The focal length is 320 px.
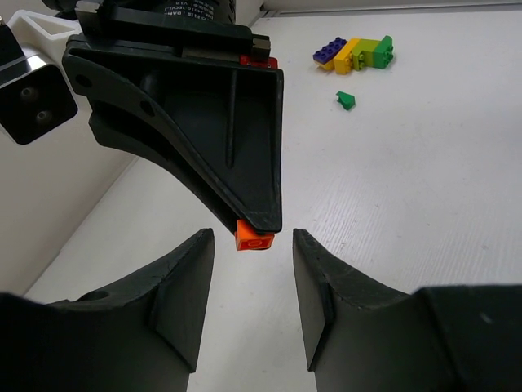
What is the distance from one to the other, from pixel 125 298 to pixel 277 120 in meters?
0.111

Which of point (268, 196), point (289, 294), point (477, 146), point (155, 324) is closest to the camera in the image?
point (155, 324)

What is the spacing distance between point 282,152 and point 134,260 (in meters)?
0.285

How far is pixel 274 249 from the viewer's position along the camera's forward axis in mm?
423

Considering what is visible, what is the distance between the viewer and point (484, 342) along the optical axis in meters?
0.030

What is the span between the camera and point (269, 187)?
146mm

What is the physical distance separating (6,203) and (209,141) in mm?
496

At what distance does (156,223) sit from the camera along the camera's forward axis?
516 mm

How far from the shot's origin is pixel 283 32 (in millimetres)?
727

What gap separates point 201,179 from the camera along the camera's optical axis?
0.534 ft

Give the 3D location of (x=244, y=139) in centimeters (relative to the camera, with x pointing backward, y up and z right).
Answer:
(-15.4, 2.9, -0.9)

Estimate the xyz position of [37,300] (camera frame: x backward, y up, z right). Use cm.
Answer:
(-50.5, -15.9, -36.0)

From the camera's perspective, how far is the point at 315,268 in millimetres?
94

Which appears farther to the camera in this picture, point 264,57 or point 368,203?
point 368,203

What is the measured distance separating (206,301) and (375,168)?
1.214ft

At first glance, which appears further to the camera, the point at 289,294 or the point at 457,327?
the point at 289,294

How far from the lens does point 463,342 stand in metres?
0.030
